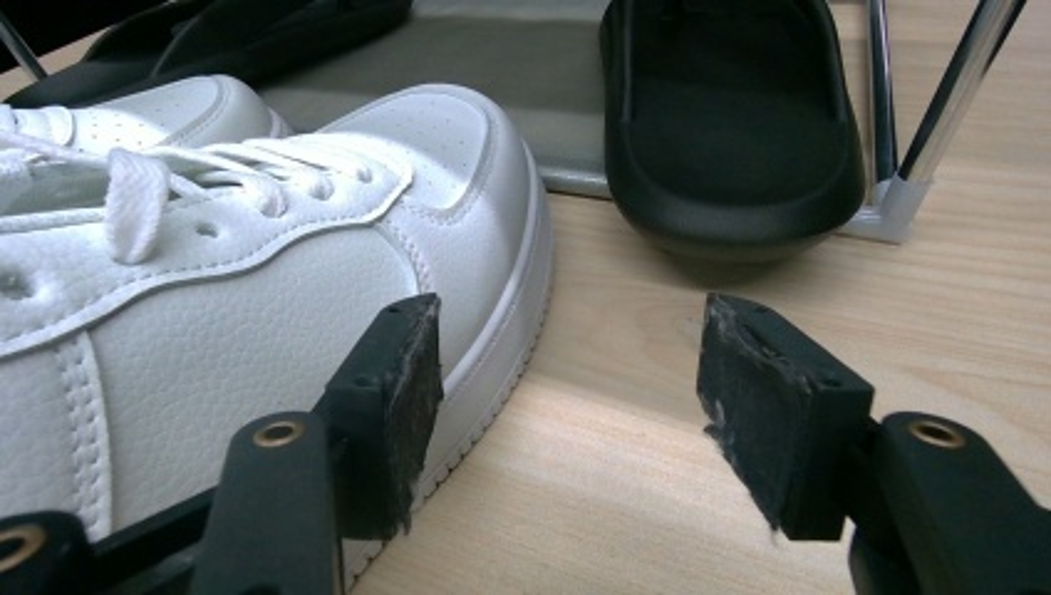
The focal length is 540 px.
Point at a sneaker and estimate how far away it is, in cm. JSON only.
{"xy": [192, 303], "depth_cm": 9.2}
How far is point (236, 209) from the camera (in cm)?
11.1
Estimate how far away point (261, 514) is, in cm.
5.2
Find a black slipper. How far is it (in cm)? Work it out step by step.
Location: (734, 172)
Edges: (606, 130), (856, 130)
Size in the image = 856 - 606 = 250 px
Physical size ~ 9.0 cm
Depth = focal length * physical size / size in the image = 540 * 9.0 / 250 = 19.4 cm
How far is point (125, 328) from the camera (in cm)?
8.2
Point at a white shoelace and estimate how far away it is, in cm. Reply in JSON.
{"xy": [140, 192], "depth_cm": 8.9}
